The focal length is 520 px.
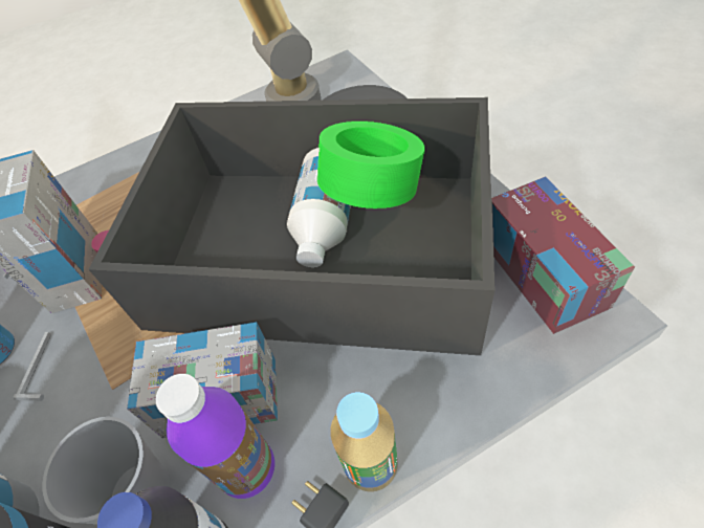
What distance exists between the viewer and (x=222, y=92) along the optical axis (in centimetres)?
199.3

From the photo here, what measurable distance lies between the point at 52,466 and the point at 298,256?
0.301 meters

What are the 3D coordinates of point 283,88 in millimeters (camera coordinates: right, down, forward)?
(-102, -260, 763)

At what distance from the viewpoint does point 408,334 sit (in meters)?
0.514

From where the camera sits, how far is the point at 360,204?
1.703 feet

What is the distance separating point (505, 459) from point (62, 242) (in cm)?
93.5

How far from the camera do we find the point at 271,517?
459 millimetres

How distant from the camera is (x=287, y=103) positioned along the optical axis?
61.9 cm

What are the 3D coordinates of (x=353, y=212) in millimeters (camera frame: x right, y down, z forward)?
(2, -67, 661)

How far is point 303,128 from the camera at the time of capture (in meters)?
0.641

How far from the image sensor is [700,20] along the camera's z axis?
193.1 centimetres

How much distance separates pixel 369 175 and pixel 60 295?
0.394m

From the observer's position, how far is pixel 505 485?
1.060 m

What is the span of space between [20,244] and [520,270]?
0.523 metres

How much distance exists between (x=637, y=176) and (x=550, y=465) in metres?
0.898

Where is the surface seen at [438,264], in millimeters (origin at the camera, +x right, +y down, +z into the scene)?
(99, 0, 599)

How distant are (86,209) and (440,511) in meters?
0.860

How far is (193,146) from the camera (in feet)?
2.222
